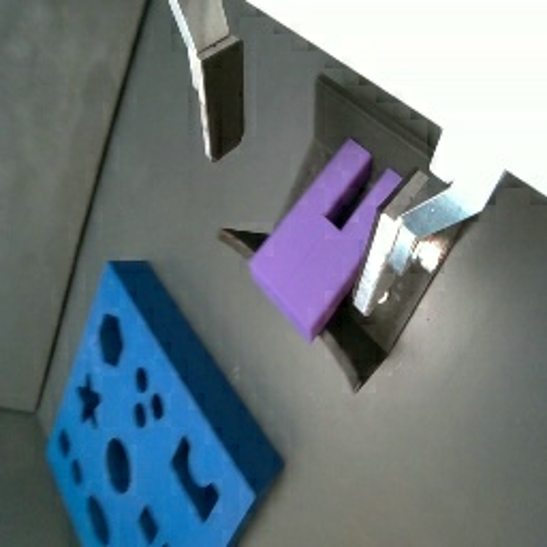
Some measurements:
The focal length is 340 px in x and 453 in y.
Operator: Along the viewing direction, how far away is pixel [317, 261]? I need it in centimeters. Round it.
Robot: about 21 centimeters
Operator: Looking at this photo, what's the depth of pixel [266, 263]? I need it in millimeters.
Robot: about 210 millimeters
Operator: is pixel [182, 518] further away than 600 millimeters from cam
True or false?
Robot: false
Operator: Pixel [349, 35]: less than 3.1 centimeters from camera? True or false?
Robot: false
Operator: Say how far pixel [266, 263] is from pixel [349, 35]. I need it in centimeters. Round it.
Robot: about 14 centimeters
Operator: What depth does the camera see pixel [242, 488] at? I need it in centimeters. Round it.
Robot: about 26 centimeters
